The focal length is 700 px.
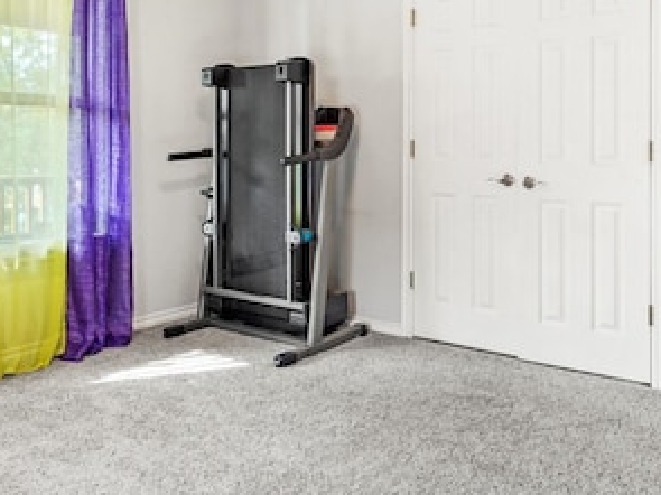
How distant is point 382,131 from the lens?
13.8 ft

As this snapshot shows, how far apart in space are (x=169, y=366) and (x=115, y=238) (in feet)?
2.75

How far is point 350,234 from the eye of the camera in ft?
14.5

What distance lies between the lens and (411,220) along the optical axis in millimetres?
4161

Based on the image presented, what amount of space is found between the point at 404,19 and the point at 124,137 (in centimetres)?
176

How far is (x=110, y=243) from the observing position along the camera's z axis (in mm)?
3995

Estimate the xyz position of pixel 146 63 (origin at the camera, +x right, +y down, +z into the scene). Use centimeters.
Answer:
(-113, -113, 419)

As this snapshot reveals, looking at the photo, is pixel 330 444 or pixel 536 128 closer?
pixel 330 444

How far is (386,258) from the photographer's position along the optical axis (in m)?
4.29

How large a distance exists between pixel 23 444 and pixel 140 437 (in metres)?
0.43

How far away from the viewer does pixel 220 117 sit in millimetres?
4324

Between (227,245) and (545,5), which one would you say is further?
(227,245)

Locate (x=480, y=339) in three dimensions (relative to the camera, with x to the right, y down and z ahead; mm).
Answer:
(830, 494, 3968)

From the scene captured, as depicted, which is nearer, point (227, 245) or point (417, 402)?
point (417, 402)

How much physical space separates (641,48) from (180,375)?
8.96 feet

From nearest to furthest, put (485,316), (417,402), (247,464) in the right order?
(247,464)
(417,402)
(485,316)

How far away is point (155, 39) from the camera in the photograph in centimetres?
422

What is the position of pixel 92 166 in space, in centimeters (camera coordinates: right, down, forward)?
(-131, -45, 382)

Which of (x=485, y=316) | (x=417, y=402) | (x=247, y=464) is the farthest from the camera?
(x=485, y=316)

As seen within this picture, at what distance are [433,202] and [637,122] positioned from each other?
119 centimetres

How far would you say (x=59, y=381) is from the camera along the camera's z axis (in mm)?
3443

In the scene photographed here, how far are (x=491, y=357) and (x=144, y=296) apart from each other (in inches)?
82.5

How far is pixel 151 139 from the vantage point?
429 centimetres
